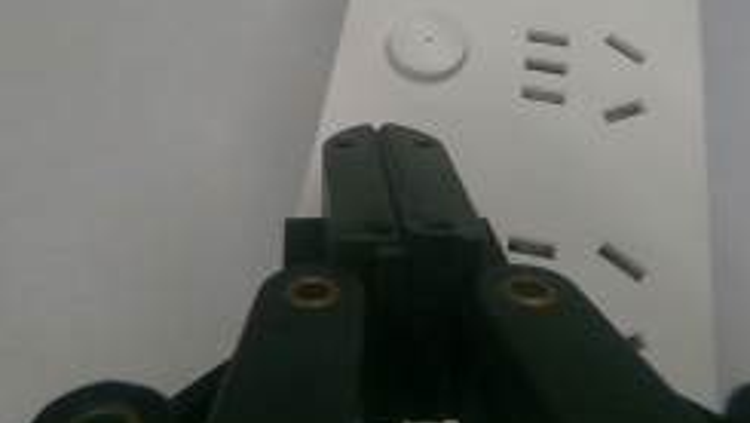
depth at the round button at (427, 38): 12 centimetres
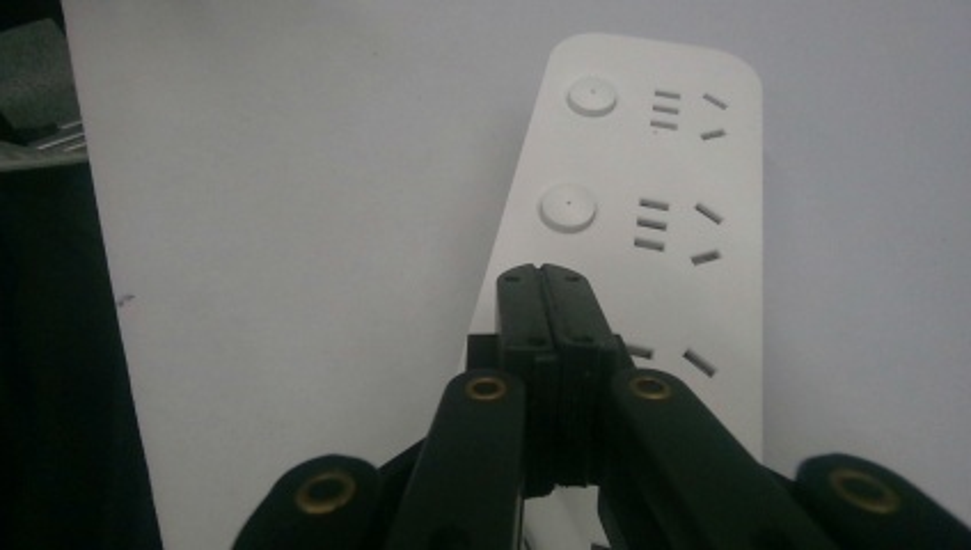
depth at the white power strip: 13 centimetres
